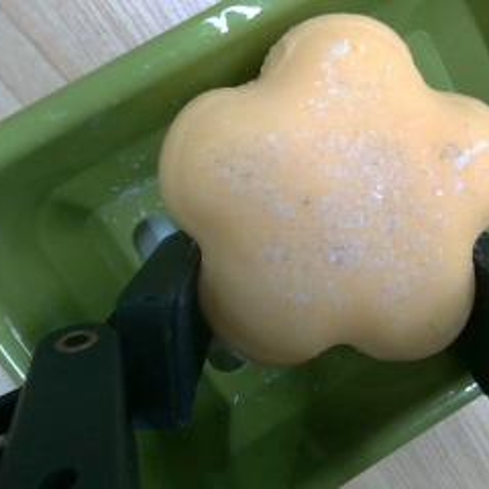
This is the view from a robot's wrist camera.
- How wide should I open the fingers to get around the flower-shaped yellow soap at (337, 168) (centimeters)?
- Roughly 5.3 centimeters
- Work out how far the green soap dish at (43, 198) is from the camera's viewpoint. [centimeters]
- Roughly 9.2 centimeters
- Estimate the distance between the camera and the flower-shaped yellow soap at (337, 168). [centimeters]
- Roughly 6.2 centimeters
